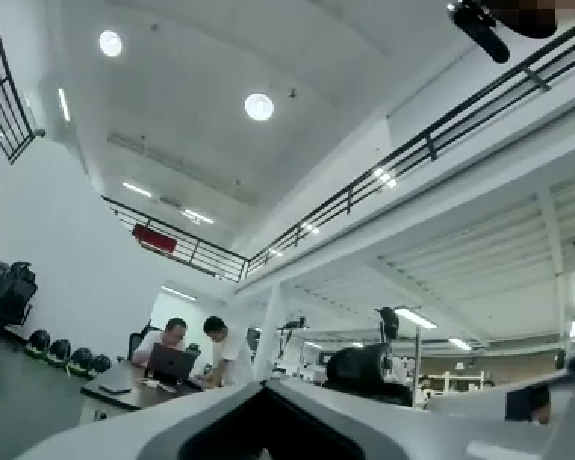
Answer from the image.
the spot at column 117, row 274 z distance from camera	287 centimeters.
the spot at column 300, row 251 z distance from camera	314 centimeters.
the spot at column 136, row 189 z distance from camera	691 centimeters.
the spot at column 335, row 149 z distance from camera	403 centimeters.
